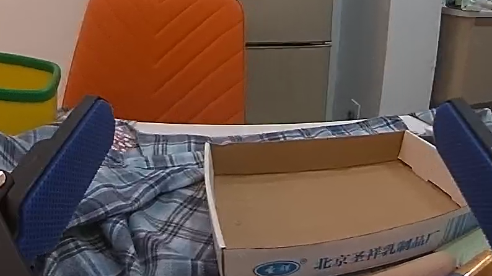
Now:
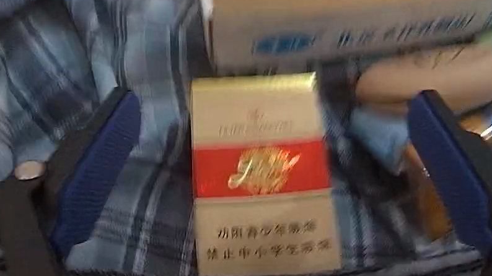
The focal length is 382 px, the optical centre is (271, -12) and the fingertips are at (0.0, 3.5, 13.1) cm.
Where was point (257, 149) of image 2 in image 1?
out of view
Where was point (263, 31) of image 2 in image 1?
[262, 261]
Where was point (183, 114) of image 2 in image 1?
out of view
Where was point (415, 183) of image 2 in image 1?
out of view
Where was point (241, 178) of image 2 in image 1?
out of view
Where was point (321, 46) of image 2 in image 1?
[306, 268]
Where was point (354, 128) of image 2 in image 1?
out of view
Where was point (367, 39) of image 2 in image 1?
[343, 261]
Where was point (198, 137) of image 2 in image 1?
out of view
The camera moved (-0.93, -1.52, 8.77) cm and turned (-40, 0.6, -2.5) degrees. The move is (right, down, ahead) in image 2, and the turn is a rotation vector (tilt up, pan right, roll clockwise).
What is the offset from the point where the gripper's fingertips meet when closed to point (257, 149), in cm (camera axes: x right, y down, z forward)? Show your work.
Match in image 1: out of view, so can't triangulate
Depth ≈ 14.5 cm
Right of the camera ≈ -0.5 cm
Down from the camera ≈ 6.6 cm
Offset = (right, down, depth) - fingertips = (-0.5, 6.6, 14.5) - (0.0, 3.5, 13.1) = (-0.5, 3.1, 1.4) cm
Between the fingers? no
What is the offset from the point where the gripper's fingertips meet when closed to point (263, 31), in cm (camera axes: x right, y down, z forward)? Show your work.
Match in image 1: (262, 261)
Lens distortion: too large to triangulate
Depth ≈ 17.9 cm
Right of the camera = (x - centre x) * depth / focal length = (263 - 271) * 17.9 / 382 = -0.4 cm
Down from the camera = (y - centre y) * depth / focal length = (31 - (-12)) * 17.9 / 382 = 2.0 cm
Offset = (right, down, depth) - fingertips = (-0.4, 2.0, 17.9) - (0.0, 3.5, 13.1) = (-0.4, -1.5, 4.8) cm
Between the fingers? no
